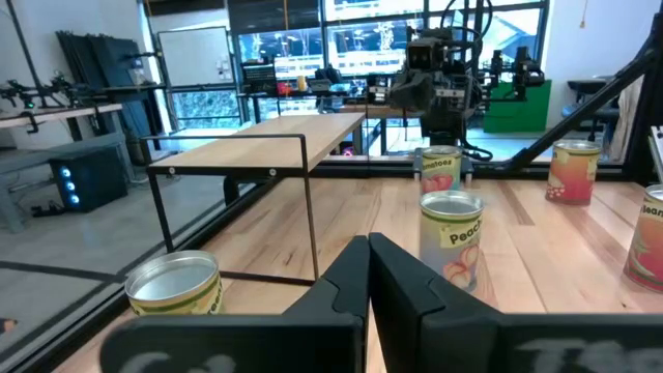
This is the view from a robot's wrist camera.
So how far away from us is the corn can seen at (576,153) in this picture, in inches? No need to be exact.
21 in.
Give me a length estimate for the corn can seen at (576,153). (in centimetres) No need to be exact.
11 cm.
